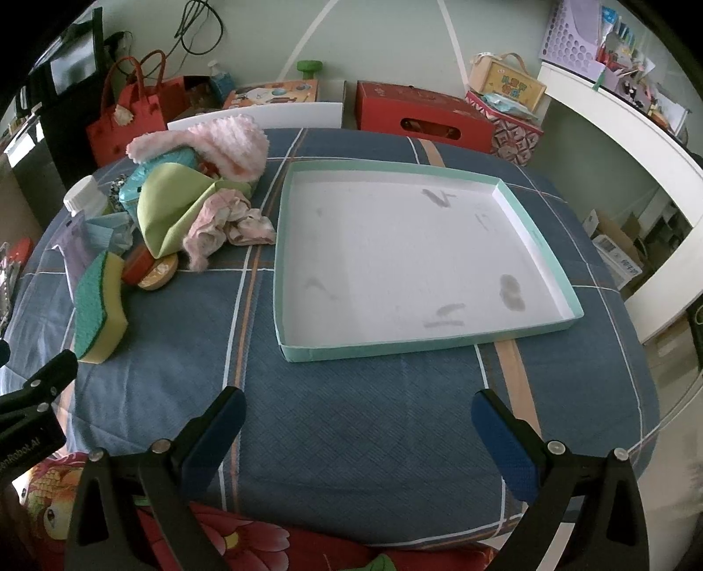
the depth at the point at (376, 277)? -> 0.234 m
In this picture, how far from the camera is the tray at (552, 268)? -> 0.256 m
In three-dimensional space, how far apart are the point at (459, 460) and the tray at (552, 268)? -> 0.242 m
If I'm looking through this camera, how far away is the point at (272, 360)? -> 0.189 m
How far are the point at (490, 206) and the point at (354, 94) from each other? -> 0.623 m
